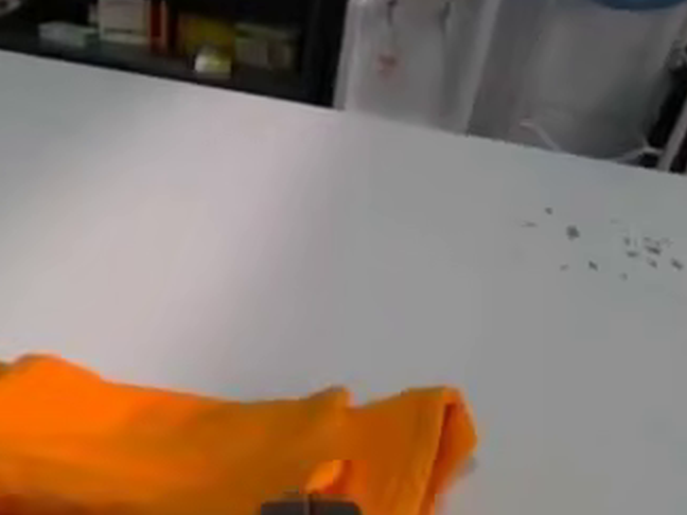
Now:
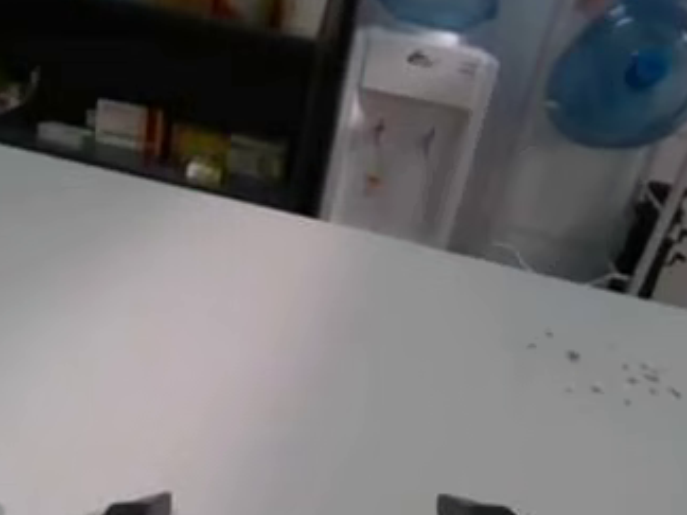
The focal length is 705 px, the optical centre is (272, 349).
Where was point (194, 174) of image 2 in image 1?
[202, 68]
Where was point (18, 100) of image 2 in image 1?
[17, 0]
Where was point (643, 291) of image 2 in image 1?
[676, 165]
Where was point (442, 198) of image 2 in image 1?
[460, 76]
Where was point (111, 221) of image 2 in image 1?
[107, 120]
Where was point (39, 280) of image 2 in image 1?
[37, 184]
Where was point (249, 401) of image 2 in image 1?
[244, 291]
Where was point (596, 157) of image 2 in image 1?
[628, 21]
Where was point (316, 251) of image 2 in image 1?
[316, 138]
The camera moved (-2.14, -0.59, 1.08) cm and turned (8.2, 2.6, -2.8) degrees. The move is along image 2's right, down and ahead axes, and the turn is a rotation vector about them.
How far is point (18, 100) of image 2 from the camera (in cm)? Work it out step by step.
Match in image 1: (17, 0)
Lens distortion: small
With the camera's turn undone = (17, 0) rotated by (-8.2, -2.6, 2.8) degrees = (11, 102)
Shift in x = 11 − 18 = -7 px, too small to triangulate
Depth by eye ≈ 191.2 cm
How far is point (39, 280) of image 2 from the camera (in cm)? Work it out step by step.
Match in image 1: (37, 184)
Lens distortion: small
With the camera's turn undone = (37, 184) rotated by (-8.2, -2.6, 2.8) degrees = (13, 274)
Shift in x = 13 − 39 = -26 px
Pixels from centre = 13 − 272 = -259 px
Depth = (focal length × move right − pixels from centre × move ahead) / shift = (705 × (-2.14) − (-259) × 1.08) / (-26) = (-1508.7 − (-279.72)) / (-26) = -1228.98 / (-26) = 47.3 cm
